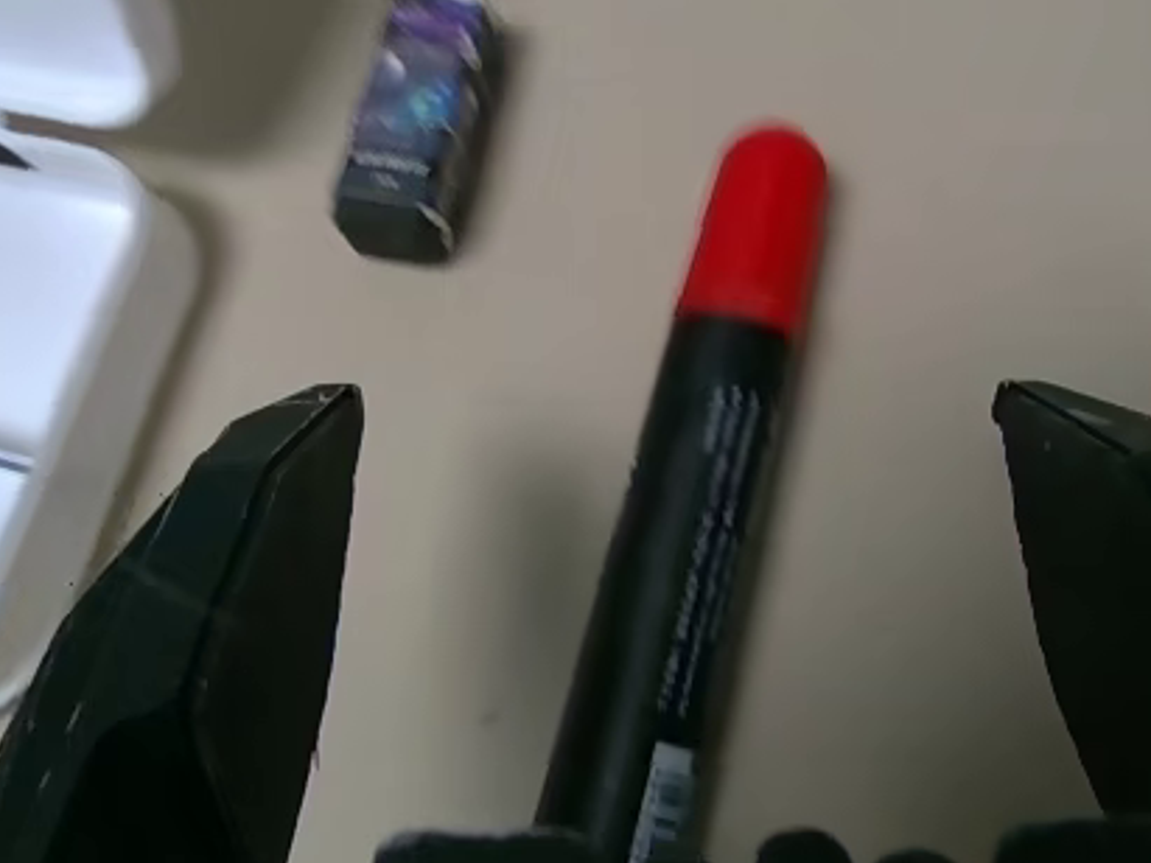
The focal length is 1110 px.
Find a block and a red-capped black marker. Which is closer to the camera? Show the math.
Block: at (415, 121), depth ≈ 16.6 cm
Red-capped black marker: at (679, 505), depth ≈ 14.0 cm
Comparison: 14.0 < 16.6
Closer to the camera: red-capped black marker
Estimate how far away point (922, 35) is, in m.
0.18
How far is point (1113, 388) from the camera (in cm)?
15.6
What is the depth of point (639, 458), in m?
0.14
